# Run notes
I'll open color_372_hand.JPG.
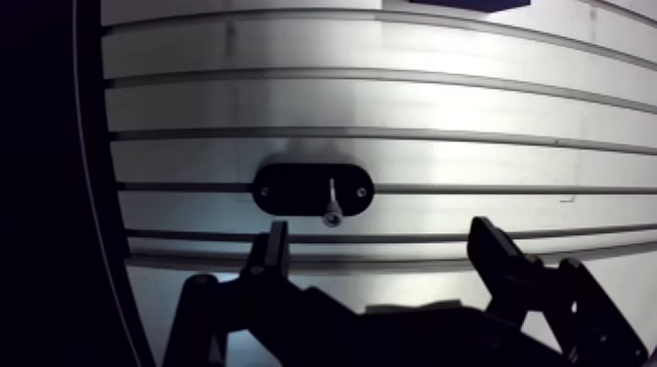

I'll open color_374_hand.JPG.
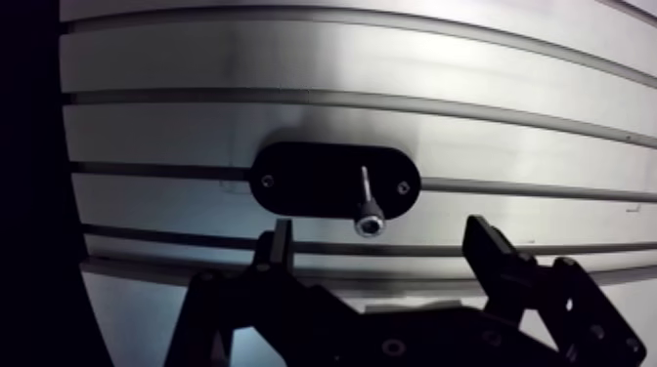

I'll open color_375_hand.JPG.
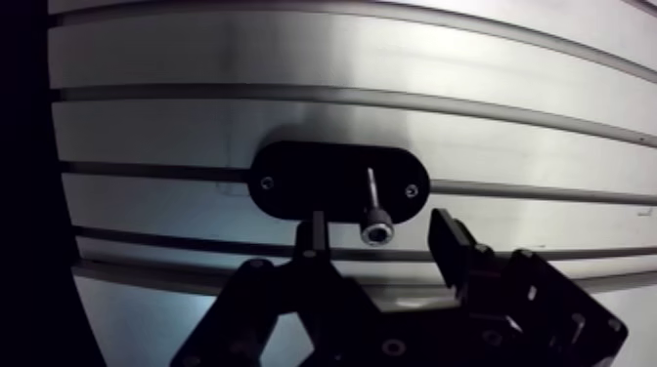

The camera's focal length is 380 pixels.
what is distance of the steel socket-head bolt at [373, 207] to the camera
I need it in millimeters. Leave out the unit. 182
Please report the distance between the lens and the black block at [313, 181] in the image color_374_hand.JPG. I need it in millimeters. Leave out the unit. 219
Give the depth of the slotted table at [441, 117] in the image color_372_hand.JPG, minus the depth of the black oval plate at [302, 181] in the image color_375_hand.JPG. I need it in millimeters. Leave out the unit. 100
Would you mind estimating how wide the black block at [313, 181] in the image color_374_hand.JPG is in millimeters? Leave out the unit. 45
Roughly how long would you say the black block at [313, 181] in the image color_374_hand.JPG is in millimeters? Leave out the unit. 106
